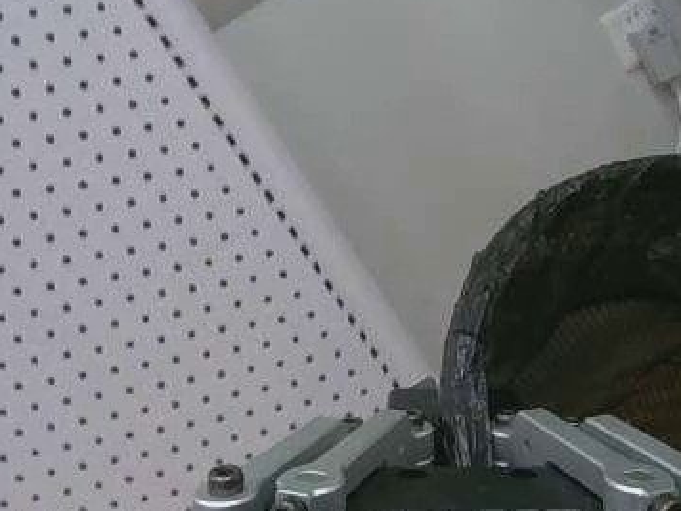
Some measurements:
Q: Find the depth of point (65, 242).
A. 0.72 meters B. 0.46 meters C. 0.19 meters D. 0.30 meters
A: B
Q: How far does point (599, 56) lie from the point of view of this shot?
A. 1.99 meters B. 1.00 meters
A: B
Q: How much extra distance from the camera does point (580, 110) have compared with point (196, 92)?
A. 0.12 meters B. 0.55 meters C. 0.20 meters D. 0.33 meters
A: B
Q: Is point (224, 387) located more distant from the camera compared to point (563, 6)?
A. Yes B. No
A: B
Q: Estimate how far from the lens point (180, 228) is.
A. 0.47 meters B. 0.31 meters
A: A
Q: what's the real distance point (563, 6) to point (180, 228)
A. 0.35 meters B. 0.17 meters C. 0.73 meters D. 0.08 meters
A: C
